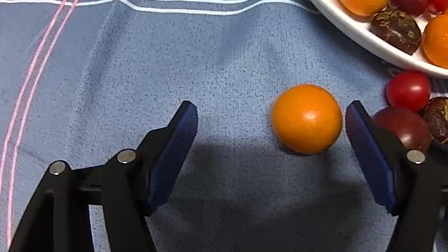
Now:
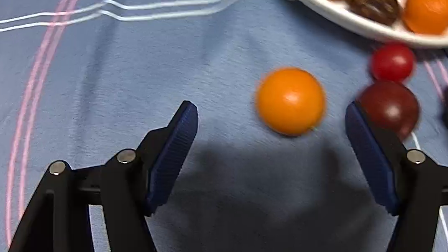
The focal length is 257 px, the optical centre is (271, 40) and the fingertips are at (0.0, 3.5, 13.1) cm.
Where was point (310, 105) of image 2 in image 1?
[327, 125]
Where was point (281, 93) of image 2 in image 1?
[298, 110]
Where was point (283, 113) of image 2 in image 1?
[299, 131]
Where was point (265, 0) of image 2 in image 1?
[288, 10]
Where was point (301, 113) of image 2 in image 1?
[318, 133]
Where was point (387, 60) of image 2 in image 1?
[403, 87]
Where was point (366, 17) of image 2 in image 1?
[388, 41]
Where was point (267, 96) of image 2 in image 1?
[283, 111]
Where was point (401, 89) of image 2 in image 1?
[415, 117]
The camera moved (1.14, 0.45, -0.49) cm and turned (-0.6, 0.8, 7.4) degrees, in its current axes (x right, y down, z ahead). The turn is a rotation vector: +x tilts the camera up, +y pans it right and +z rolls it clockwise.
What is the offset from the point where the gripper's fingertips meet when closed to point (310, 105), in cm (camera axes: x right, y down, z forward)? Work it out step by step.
Same point in image 1: (327, 125)
Lens distortion: too large to triangulate
Estimated depth ~ 12.7 cm
Right of the camera = (x - centre x) * depth / focal length = (310 - 271) * 12.7 / 257 = 1.9 cm
Down from the camera = (y - centre y) * depth / focal length = (105 - 40) * 12.7 / 257 = 3.2 cm
Offset = (right, down, depth) - fingertips = (1.9, 3.2, 12.7) - (0.0, 3.5, 13.1) = (1.9, -0.3, -0.4) cm
Between the fingers? maybe
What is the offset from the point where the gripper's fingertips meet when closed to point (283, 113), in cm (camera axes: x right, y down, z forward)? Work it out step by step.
Same point in image 1: (299, 131)
Lens distortion: small
Without the rotation = (299, 131) rotated by (0.6, -0.8, -7.4) degrees = (307, 124)
Disparity in x = 307 - 283 = 24 px
Pixels from centre = 307 - 271 = 36 px
Depth = (focal length * move right - pixels from centre * move ahead) / disparity = (257 * 1.14 - 36 * (-0.49)) / 24 = (292.98 - (-17.64)) / 24 = 310.62 / 24 = 12.9 cm
Right of the camera = (x - centre x) * depth / focal length = (283 - 271) * 12.9 / 257 = 0.6 cm
Down from the camera = (y - centre y) * depth / focal length = (113 - 40) * 12.9 / 257 = 3.7 cm
Offset = (right, down, depth) - fingertips = (0.6, 3.7, 12.9) - (0.0, 3.5, 13.1) = (0.6, 0.2, -0.2) cm
Between the fingers? yes
